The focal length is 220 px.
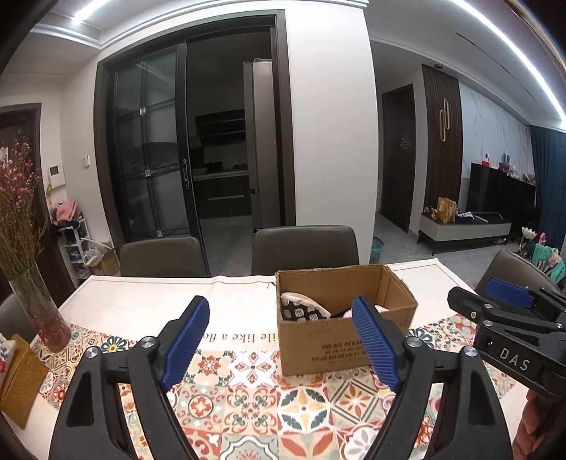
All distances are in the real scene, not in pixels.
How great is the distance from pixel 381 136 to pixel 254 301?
3.697 meters

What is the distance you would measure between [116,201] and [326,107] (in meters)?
1.811

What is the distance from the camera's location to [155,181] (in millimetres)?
1456

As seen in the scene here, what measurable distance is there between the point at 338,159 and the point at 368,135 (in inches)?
11.29

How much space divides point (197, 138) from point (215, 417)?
12.404ft

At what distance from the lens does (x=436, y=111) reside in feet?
5.809

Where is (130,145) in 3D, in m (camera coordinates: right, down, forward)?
(-1.199, -0.764, 1.313)

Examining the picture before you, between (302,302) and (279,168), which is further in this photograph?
(279,168)

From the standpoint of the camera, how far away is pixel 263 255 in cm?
75.6

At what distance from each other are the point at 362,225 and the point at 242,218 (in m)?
2.352

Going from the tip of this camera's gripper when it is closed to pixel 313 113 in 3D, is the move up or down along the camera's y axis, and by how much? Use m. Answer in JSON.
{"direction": "up", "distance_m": 0.854}

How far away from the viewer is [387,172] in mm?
3211

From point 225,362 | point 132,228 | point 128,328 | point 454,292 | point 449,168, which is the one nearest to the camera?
point 454,292

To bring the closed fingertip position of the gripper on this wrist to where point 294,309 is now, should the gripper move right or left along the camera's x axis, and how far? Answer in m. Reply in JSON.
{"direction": "right", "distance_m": 0.027}

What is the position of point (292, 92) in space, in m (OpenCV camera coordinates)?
(0.075, -0.950, 1.158)

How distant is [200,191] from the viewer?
3332 millimetres

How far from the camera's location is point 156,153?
1.364m

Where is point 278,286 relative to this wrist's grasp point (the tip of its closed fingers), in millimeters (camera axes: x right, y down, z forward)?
(-4, 48, 258)

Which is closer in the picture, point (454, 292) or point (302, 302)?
point (454, 292)

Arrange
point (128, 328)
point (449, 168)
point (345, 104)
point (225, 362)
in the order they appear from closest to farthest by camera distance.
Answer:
point (225, 362) < point (128, 328) < point (345, 104) < point (449, 168)

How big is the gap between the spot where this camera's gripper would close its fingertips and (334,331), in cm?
21.8

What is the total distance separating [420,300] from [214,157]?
12.129 feet

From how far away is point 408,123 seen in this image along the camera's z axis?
2.320m

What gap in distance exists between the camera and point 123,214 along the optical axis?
152.9cm

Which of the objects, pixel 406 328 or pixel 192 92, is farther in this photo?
pixel 192 92

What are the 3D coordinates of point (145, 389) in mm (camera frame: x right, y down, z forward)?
(-46, 51, 51)

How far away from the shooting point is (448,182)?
2.142 meters
